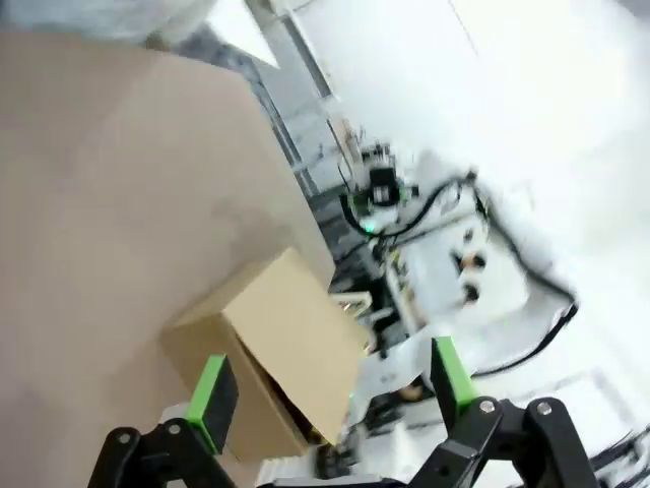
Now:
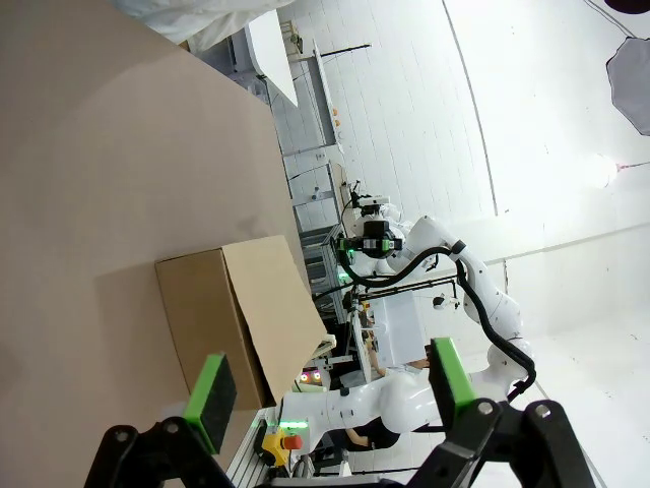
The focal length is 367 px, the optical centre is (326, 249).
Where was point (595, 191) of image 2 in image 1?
[603, 97]
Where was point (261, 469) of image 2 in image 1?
[312, 450]
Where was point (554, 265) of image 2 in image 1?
[576, 178]
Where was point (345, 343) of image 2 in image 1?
[382, 296]
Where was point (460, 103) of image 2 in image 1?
[449, 30]
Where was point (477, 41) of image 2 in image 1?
out of view
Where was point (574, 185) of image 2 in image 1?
[581, 93]
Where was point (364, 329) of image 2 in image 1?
[398, 280]
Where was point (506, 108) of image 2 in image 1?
[496, 27]
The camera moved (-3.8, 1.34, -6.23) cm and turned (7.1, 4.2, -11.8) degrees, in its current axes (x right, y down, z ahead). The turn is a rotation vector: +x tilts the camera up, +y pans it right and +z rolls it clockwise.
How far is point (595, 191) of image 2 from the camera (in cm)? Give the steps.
Same point in image 1: (603, 97)
Lens distortion: too large to triangulate
Depth ≈ 367.5 cm
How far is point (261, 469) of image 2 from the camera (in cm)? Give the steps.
Same point in image 1: (312, 450)
Lens distortion: too large to triangulate
Depth ≈ 77.5 cm
